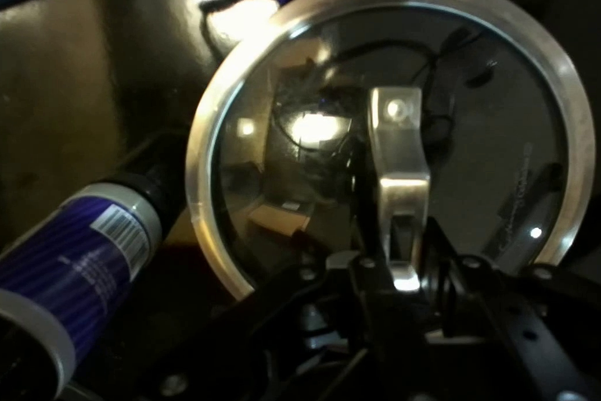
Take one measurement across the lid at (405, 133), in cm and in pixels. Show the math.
Physical span ≈ 17.0 cm
Edges: (188, 153), (590, 117)
Span in the image = √((590 - 188)² + (153 - 117)²) = 404 px
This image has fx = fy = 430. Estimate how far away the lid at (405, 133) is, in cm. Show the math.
Depth = focal length · physical span / span in the image = 430 · 17.0 / 404 = 18.1 cm
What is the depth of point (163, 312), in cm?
23.9
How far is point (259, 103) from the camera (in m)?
0.181
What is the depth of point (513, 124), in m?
0.185
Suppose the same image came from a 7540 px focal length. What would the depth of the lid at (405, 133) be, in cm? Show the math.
Depth = focal length · physical span / span in the image = 7540 · 17.0 / 404 = 317.3 cm
